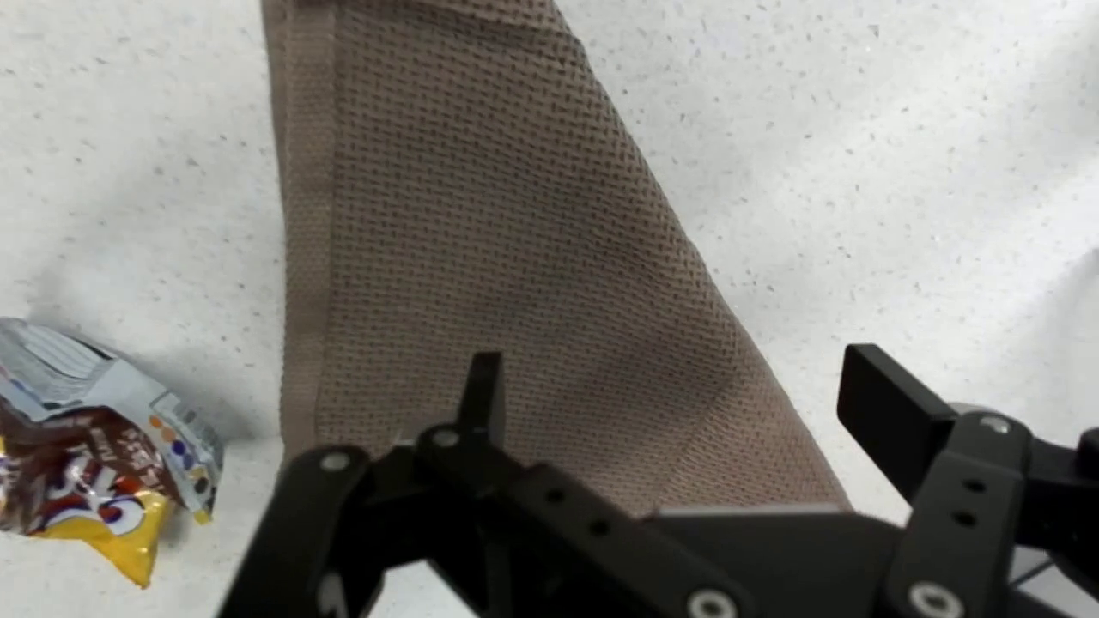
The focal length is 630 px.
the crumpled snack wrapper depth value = 222 mm
